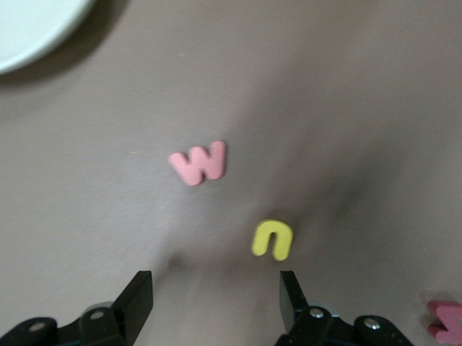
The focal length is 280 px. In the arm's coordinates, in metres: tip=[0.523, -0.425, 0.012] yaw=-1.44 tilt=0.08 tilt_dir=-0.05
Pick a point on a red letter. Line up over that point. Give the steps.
Red letter: at (445, 321)
Where the gripper would land: (217, 268)
Error right in the picture ~ 0.149 m
Error up in the picture ~ -0.037 m
Picture right, in the arm's axes = (cos(yaw), sin(yaw)) = (cos(-1.44), sin(-1.44)) = (0.130, -0.991)
Picture up, in the arm's axes = (-sin(yaw), cos(yaw)) = (0.991, 0.130)
Move = error right * picture right + error up * picture up = 0.149 * (0.130, -0.991) + (-0.037) * (0.991, 0.130) = (-0.017, -0.152) m
Goal = tip + move = (0.523, -0.425) + (-0.017, -0.152) = (0.506, -0.577) m
Length of the move = sqrt((-0.017)**2 + (-0.152)**2) = 0.153 m
Lined up before moving (within 0.02 m)? 0.153 >= 0.02, so no
